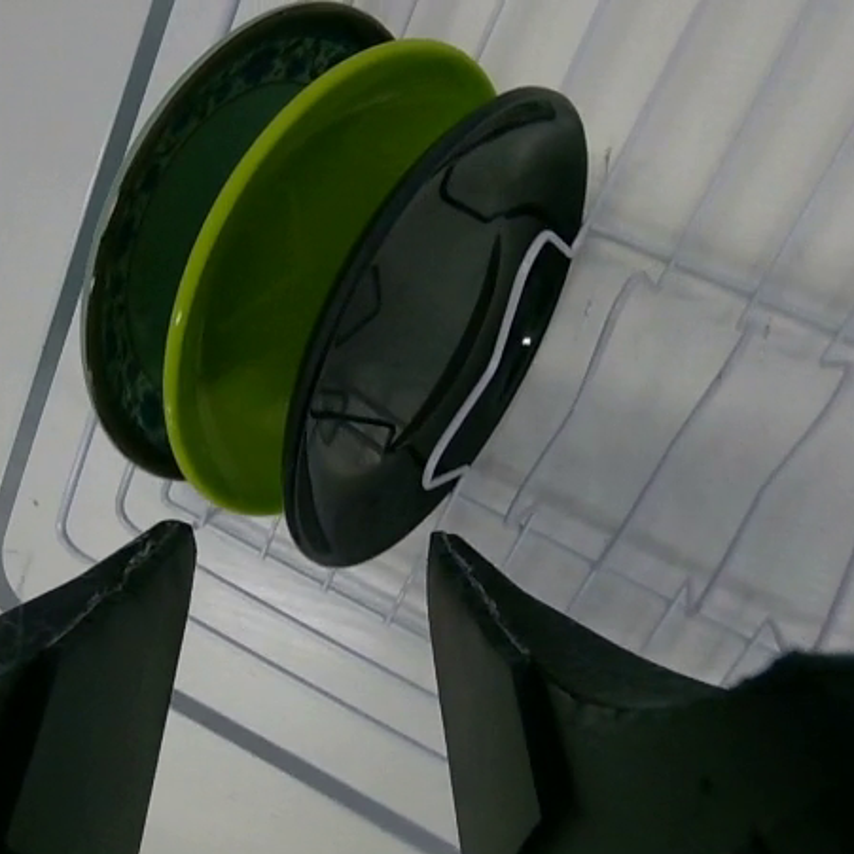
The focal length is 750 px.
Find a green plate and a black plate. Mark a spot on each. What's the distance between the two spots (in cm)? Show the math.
Green plate: at (294, 207), depth ≈ 19.1 cm
Black plate: at (445, 237), depth ≈ 19.0 cm
Difference in the image plane ≈ 4.0 cm
Depth difference = 19.1 − 19.0 = 0.1 cm
Total distance = √(difference in the image plane² + depth difference²) = √(4.0² + 0.1²) = 4.0 cm
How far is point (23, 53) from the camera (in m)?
0.322
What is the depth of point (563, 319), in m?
0.285
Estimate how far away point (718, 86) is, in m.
0.257
